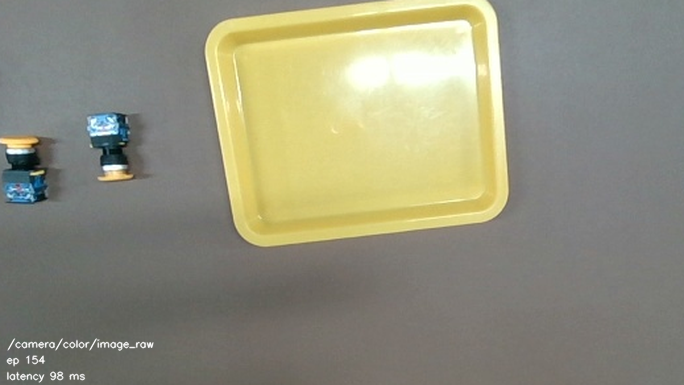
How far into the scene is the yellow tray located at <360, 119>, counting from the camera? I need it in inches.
24.4 inches
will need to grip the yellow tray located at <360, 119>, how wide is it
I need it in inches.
13.2 inches
